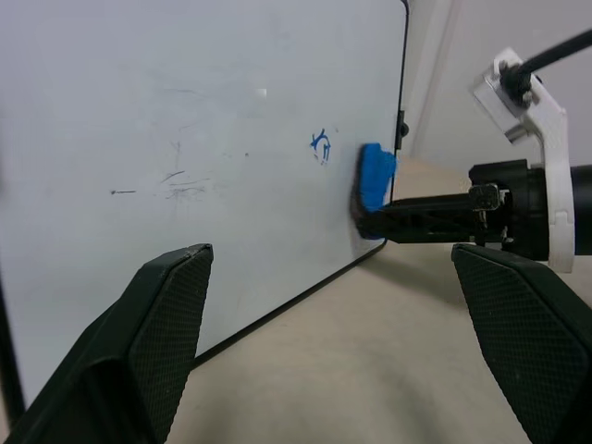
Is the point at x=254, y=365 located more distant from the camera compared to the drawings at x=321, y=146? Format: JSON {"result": false}
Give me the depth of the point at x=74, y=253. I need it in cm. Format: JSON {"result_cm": 11.2}
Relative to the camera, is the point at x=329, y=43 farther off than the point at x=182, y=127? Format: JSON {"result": true}
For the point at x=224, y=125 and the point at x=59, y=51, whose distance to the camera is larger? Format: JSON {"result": "point at x=224, y=125"}
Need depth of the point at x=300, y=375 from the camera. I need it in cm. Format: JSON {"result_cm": 17.4}
